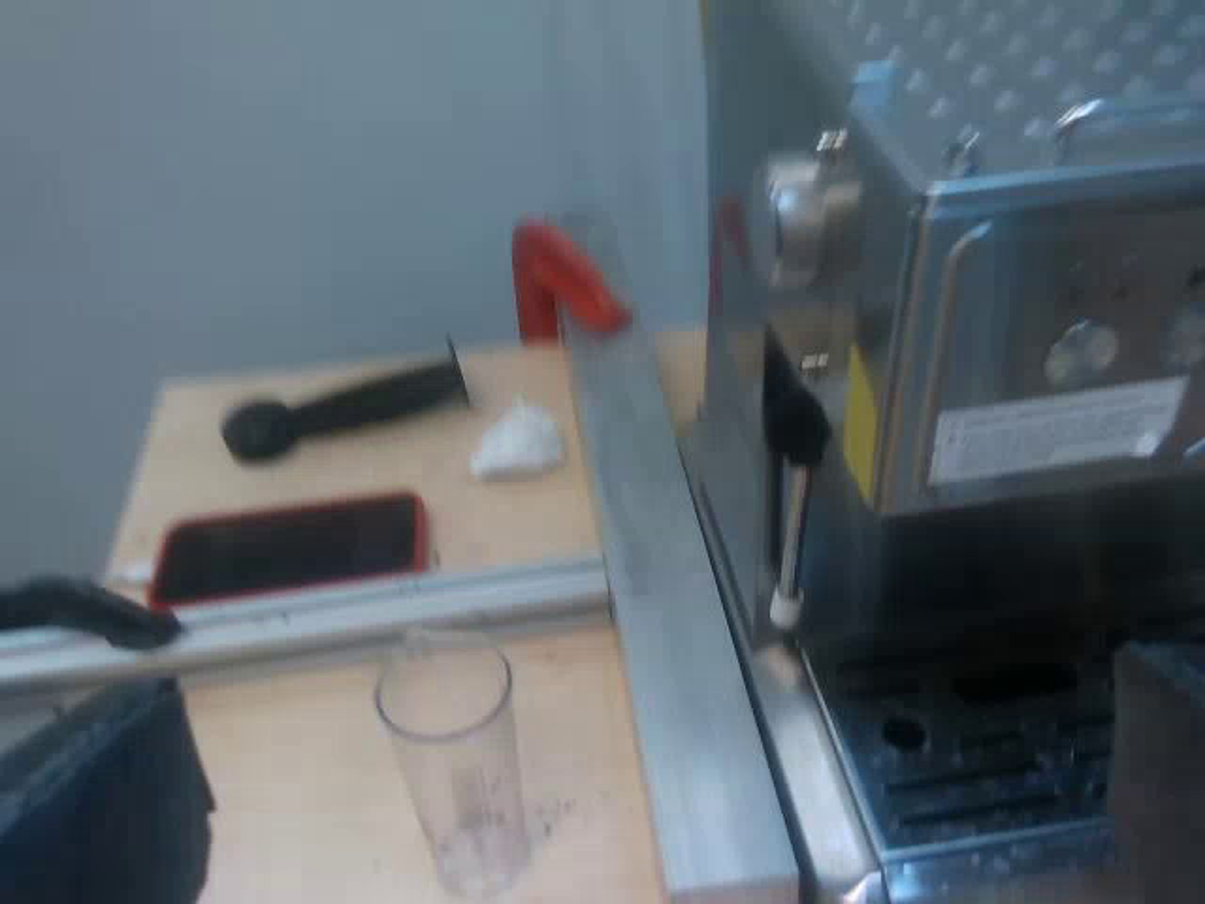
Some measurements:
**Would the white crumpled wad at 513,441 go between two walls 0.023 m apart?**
nope

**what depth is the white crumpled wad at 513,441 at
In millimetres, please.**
689 mm

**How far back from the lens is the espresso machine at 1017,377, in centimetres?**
29.6 cm

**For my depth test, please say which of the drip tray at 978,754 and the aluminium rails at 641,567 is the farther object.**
the aluminium rails

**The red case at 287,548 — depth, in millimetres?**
632 mm

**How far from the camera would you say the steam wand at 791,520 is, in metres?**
0.462 m

